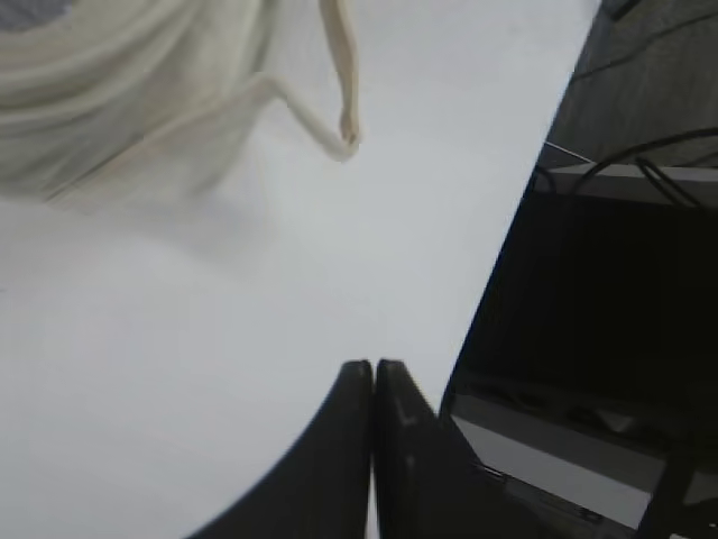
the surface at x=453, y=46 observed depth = 0.27 meters.
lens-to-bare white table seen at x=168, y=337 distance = 0.24 meters.
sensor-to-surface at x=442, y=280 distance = 0.26 meters.
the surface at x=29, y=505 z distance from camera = 0.23 meters.
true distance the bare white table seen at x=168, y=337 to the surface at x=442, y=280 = 0.13 meters.
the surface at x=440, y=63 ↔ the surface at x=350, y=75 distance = 0.04 meters.
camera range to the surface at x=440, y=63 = 0.27 meters.
